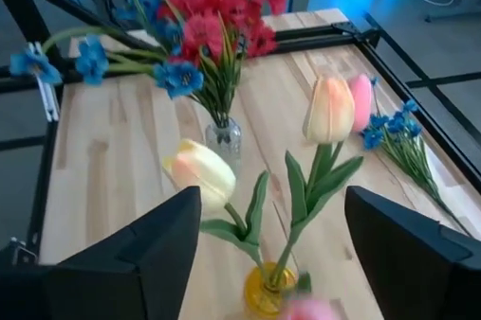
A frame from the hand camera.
Query: In the real world, how wide is the cream tulip located at (330, 115)? Roughly is fine.
Result: 3 cm
Query: Give the 3D distance separating the pink tulip located at (360, 84) and the cream tulip located at (330, 115). Roughly is fine.
Result: 6 cm
Query: Okay, the cream tulip located at (330, 115) versus the pink tulip located at (360, 84): which one's closer to the camera?
Result: The cream tulip
